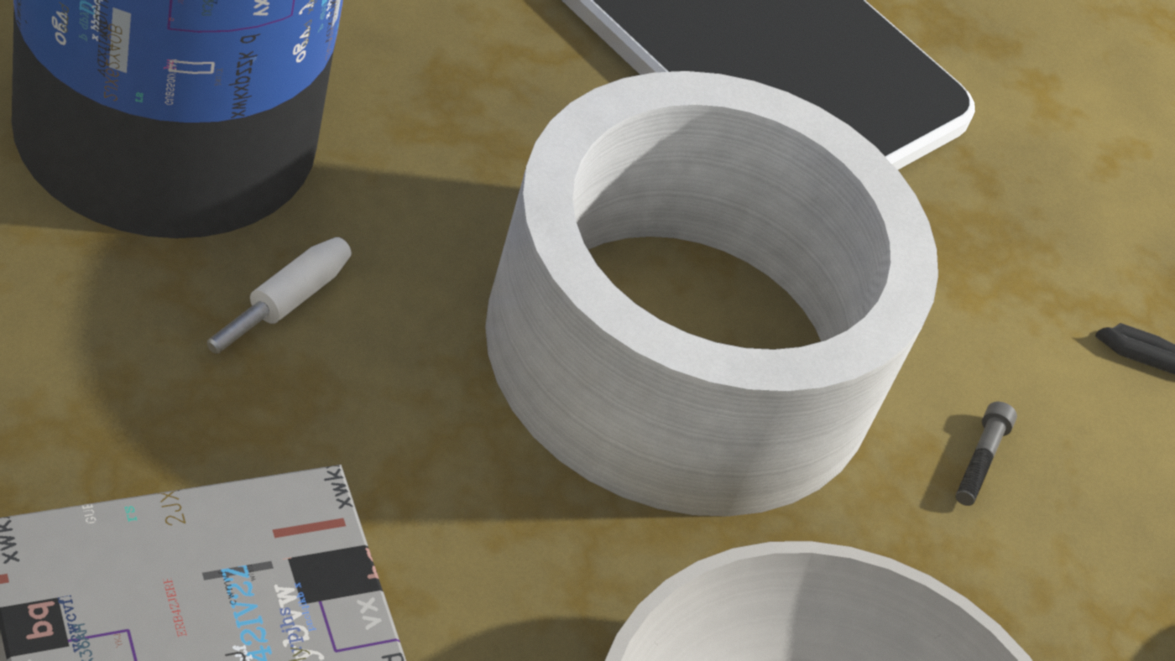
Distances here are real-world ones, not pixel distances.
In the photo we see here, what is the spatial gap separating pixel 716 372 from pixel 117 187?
0.151 meters

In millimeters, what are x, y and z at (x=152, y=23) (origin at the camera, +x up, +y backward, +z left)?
(67, -467, 95)

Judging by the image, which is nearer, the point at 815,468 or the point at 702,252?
the point at 815,468

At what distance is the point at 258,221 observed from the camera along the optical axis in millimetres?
529

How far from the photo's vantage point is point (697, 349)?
0.468m

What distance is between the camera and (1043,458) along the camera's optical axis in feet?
1.755

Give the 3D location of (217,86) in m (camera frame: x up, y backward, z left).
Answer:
(0.055, -0.483, 0.083)

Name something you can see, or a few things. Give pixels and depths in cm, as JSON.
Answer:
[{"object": "bolt", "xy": [985, 450], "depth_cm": 52.4}]

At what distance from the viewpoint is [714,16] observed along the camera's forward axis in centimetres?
60.4

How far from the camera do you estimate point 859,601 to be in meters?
0.473

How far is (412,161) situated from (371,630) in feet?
0.529

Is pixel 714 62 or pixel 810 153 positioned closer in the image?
pixel 810 153

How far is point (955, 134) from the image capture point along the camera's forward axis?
0.601m

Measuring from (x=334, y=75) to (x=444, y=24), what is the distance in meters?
0.039

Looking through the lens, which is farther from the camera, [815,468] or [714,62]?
[714,62]

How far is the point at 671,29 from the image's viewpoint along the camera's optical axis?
1.955ft

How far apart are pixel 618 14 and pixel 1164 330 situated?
0.562 feet

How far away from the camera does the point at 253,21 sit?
1.548 ft
